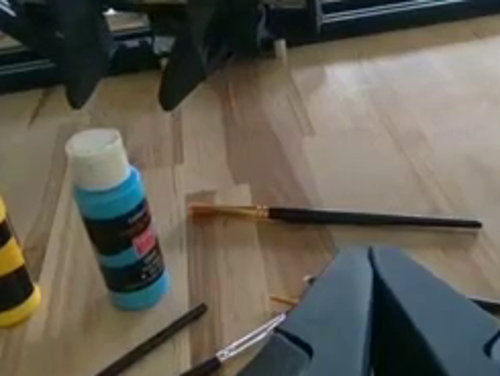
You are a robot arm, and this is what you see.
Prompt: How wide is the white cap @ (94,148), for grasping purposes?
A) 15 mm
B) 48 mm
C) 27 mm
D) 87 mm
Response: C

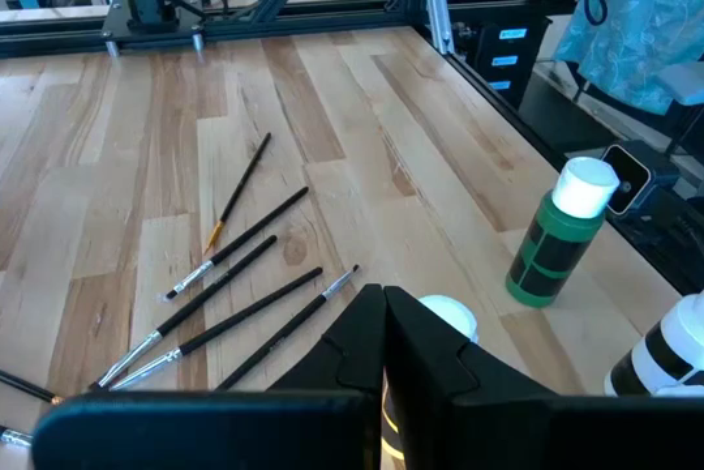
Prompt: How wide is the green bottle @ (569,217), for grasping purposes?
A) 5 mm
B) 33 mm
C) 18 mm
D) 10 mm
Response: B

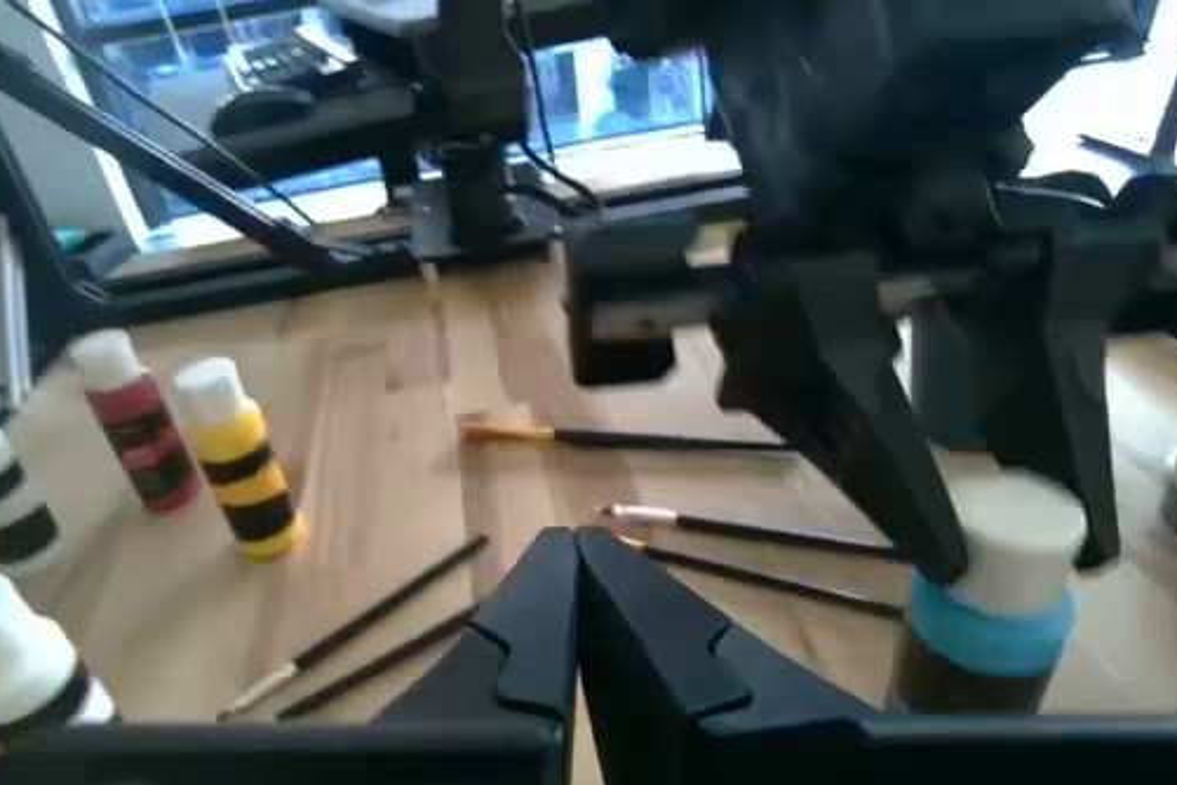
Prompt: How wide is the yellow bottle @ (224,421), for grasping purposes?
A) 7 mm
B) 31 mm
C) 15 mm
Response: B

